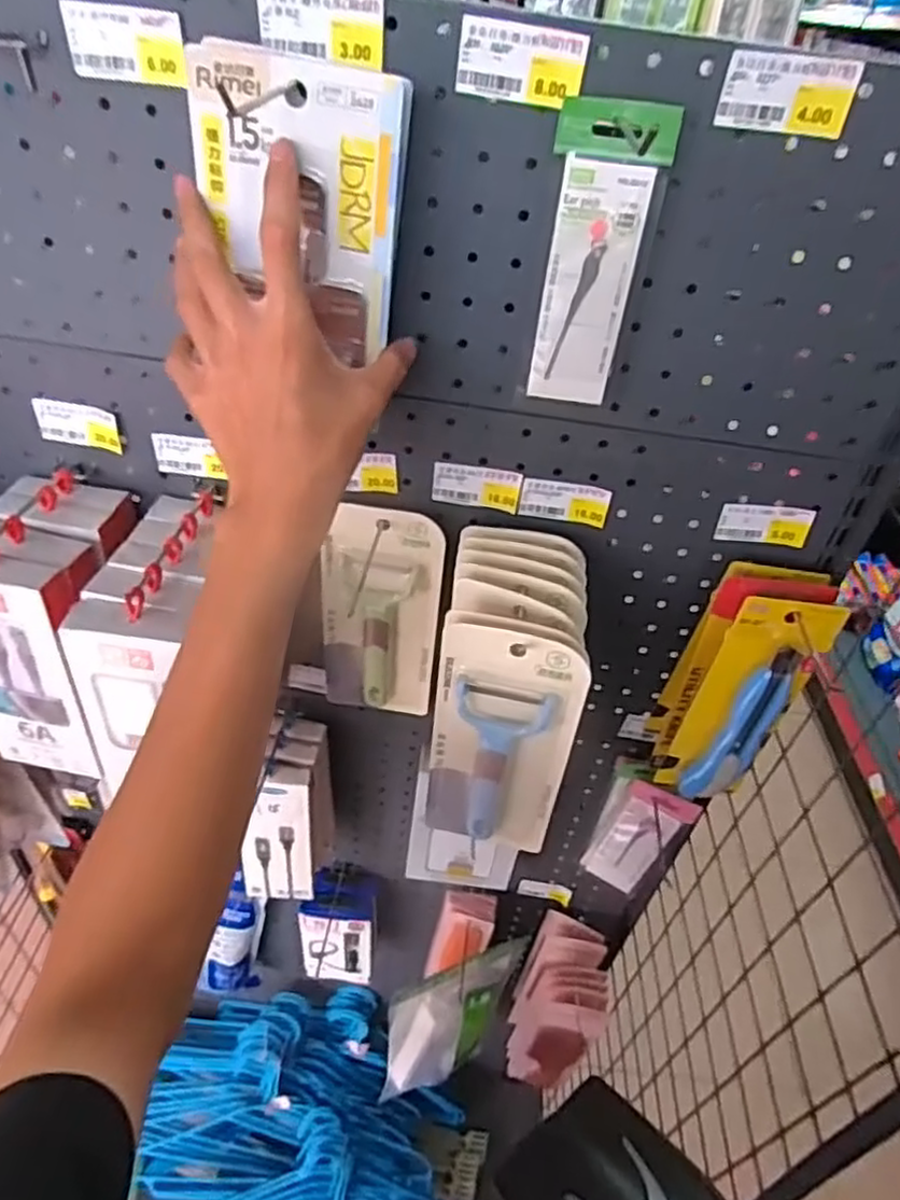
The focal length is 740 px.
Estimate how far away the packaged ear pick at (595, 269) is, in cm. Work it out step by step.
Edges: (624, 99), (569, 402)
Real span across the view ≈ 16.5 cm
Span in the image = √((624 - 569)² + (402 - 99)²) = 308 px
Distance = focal length · real span / span in the image = 740 · 16.5 / 308 = 39.6 cm
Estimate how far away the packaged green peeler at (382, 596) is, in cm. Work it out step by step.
Edges: (389, 509), (369, 708)
Real span across the view ≈ 15.6 cm
Span in the image = √((389 - 369)² + (708 - 509)²) = 200 px
Distance = focal length · real span / span in the image = 740 · 15.6 / 200 = 57.7 cm
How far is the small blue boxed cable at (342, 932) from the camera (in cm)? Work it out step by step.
Edges: (340, 865), (332, 981)
Real span across the view ≈ 13.8 cm
Span in the image = √((340 - 332)² + (981 - 865)²) = 116 px
Distance = focal length · real span / span in the image = 740 · 13.8 / 116 = 88.0 cm
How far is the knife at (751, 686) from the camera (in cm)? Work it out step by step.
Edges: (806, 601), (689, 800)
Real span across the view ≈ 16.7 cm
Span in the image = √((806 - 689)² + (800 - 601)²) = 231 px
Distance = focal length · real span / span in the image = 740 · 16.7 / 231 = 53.5 cm
